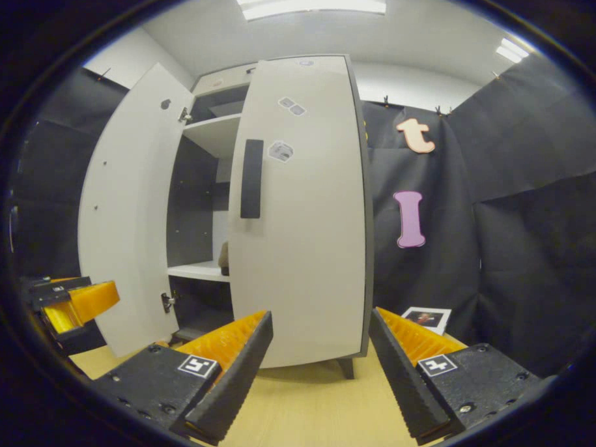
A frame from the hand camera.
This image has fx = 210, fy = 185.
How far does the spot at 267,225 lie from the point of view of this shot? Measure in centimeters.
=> 36.4 cm
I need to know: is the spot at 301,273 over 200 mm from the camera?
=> yes
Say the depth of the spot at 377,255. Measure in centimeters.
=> 88.8 cm
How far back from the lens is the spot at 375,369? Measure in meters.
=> 0.386 m
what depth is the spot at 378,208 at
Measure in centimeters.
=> 91.1 cm
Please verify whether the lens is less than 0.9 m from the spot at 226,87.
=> yes
